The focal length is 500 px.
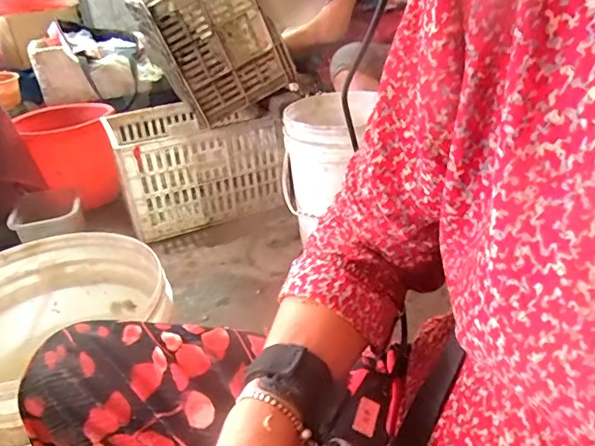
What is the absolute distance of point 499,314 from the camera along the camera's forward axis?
0.750 ft

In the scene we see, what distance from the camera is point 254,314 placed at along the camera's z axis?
117.9cm

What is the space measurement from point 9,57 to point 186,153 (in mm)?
1189

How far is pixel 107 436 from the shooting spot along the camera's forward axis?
1.320ft

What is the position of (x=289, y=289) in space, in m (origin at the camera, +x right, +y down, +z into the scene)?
(-0.006, 0.046, 0.348)

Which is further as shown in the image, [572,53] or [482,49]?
[482,49]

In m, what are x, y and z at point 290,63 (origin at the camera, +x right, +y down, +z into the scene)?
(-0.020, -0.448, 1.393)

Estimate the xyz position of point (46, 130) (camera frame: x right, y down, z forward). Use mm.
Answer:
(-806, -298, 1598)

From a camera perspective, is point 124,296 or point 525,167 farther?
point 124,296

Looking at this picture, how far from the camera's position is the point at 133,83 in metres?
2.042

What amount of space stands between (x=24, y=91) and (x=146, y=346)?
193.8cm

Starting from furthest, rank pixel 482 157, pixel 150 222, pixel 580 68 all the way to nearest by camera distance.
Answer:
pixel 150 222
pixel 482 157
pixel 580 68

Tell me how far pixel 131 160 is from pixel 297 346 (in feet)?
3.927

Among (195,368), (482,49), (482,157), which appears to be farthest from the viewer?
(195,368)

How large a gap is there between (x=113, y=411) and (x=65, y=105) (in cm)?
169.3

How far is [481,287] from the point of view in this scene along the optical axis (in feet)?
0.784

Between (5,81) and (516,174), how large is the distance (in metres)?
2.070

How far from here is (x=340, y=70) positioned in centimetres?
139.6

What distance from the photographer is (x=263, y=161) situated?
1547mm

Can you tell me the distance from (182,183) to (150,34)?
1.388ft

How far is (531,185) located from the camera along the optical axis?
0.680ft

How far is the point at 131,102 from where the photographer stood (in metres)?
2.035

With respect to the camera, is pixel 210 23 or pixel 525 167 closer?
pixel 525 167
